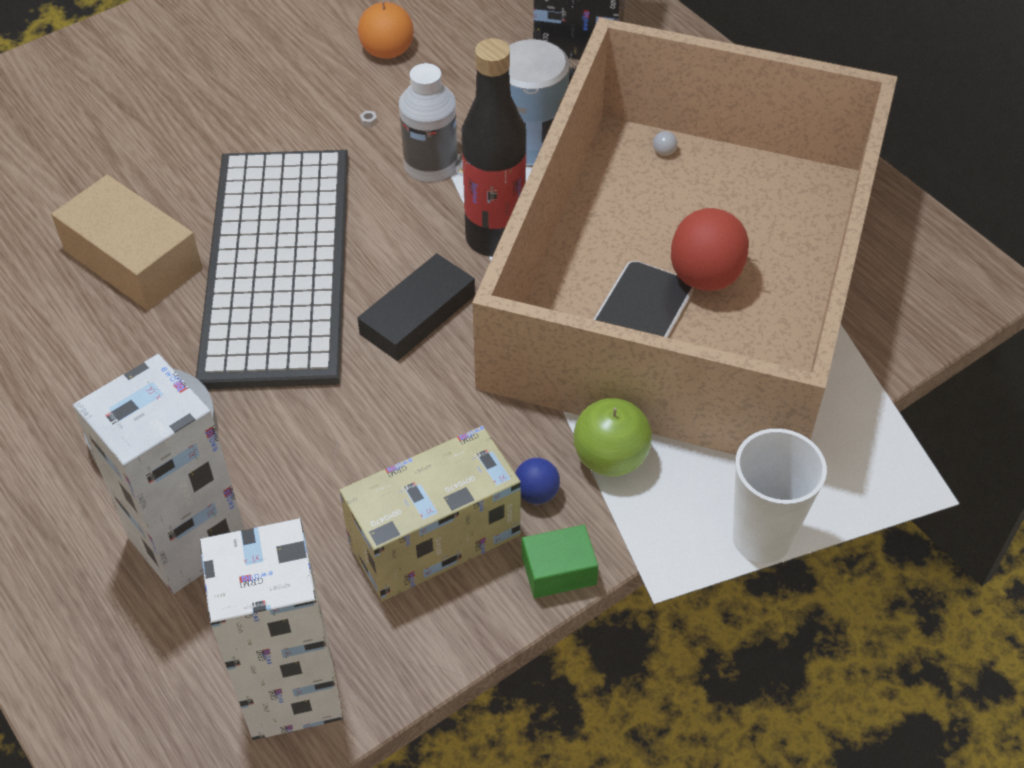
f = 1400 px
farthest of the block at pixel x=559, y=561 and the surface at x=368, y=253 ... The surface at x=368, y=253.
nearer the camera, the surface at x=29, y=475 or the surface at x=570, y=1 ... The surface at x=29, y=475.
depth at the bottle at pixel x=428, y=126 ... 1.38 m.
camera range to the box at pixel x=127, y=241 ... 1.32 m.
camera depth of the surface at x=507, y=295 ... 1.26 m.
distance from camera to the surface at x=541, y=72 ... 1.38 m.
